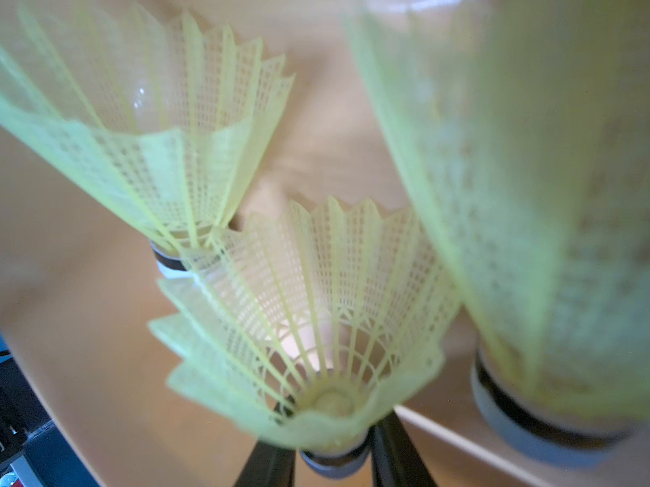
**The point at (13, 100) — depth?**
7.0 centimeters

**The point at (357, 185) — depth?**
7.9 centimeters

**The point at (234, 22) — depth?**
7.9 centimeters

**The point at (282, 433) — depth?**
7.2 centimeters

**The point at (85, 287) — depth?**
11.0 centimeters

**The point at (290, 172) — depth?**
8.8 centimeters

